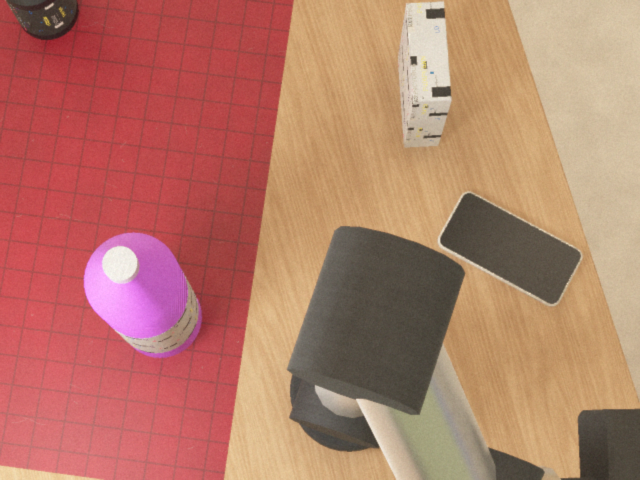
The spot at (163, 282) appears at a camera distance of 4.1 ft.
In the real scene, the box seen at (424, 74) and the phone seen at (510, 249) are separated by 0.8 ft, point to point.
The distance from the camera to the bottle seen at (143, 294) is 4.1 ft.
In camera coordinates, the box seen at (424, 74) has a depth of 4.5 ft.
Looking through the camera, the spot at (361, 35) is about 5.2 ft away.
